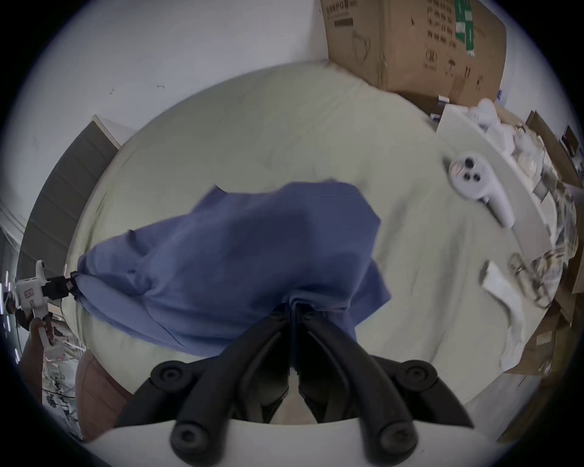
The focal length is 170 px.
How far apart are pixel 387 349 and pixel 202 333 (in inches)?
6.66

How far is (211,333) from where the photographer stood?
136mm

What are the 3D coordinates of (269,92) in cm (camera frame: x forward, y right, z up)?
(35.6, -5.9, 37.5)

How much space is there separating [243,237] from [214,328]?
0.095 metres

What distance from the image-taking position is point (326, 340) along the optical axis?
0.216ft

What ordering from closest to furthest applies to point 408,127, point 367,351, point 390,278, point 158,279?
point 367,351
point 390,278
point 158,279
point 408,127

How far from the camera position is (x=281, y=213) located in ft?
0.560

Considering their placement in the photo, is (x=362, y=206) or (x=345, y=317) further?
(x=362, y=206)

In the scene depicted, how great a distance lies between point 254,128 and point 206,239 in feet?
0.713

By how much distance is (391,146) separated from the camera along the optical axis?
0.198m

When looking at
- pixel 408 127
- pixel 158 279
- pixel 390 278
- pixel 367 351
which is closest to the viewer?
pixel 367 351

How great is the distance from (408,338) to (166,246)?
269 millimetres

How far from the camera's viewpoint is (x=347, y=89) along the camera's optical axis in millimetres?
309

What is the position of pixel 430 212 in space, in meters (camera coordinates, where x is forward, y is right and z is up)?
(0.148, 0.151, 0.023)

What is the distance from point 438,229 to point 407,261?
0.190ft

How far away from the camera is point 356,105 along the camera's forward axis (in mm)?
261

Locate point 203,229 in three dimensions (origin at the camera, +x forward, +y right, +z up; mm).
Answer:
(177, -99, 5)

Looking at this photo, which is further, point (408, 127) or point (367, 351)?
point (408, 127)

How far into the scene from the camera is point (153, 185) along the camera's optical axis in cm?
26.2

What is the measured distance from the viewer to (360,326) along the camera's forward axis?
0.395 ft

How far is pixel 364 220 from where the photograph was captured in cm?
15.6

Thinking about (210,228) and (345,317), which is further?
(210,228)

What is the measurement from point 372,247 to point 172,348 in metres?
0.237
